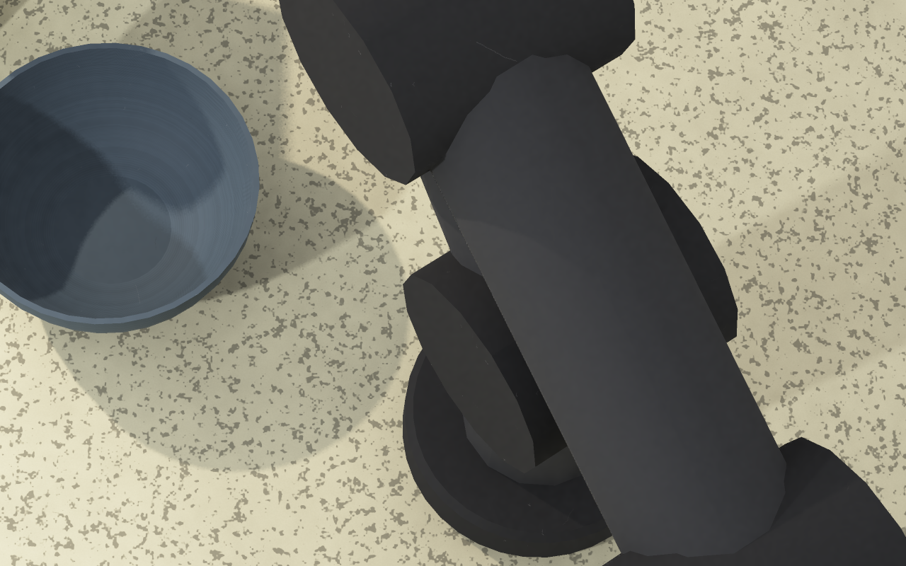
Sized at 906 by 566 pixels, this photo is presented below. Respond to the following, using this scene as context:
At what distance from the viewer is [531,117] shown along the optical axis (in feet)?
3.488

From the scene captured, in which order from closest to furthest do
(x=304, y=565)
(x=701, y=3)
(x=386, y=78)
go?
(x=386, y=78) → (x=304, y=565) → (x=701, y=3)

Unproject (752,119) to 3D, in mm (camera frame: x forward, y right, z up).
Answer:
(1425, 165, 90)

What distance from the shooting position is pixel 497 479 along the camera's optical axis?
1303 mm

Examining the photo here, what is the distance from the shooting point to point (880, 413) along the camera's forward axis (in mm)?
1366

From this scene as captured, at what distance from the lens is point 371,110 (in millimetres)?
1079

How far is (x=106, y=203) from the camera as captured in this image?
137.8 centimetres

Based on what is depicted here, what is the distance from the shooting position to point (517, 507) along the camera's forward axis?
4.258ft

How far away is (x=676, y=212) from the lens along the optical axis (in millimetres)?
1152

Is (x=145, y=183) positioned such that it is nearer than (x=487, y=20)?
No

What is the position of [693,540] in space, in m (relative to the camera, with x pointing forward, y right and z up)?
(1.067, 0.099, -0.106)

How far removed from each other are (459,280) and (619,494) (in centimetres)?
12.8

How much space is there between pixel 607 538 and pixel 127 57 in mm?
353

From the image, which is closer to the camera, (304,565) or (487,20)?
(487,20)

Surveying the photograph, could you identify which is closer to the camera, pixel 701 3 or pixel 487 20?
pixel 487 20

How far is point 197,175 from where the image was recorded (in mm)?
1375

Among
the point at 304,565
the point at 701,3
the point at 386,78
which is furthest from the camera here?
the point at 701,3

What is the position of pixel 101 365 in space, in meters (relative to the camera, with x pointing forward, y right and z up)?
(1.348, -0.183, -0.043)

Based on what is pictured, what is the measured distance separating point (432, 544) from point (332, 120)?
0.801 ft

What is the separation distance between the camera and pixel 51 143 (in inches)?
54.10

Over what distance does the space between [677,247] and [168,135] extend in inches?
15.03

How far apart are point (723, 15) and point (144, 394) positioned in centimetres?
38.8

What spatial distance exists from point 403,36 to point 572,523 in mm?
347
